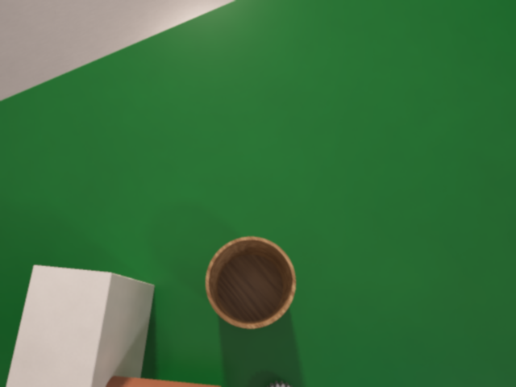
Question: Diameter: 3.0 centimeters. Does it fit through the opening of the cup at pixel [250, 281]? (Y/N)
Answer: Y

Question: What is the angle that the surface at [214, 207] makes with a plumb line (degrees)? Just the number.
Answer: 90

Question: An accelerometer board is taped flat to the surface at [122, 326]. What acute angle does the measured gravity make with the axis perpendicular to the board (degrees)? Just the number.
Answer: 90

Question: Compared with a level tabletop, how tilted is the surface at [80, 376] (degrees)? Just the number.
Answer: 0

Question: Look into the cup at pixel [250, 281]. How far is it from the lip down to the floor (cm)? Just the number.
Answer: 7.3

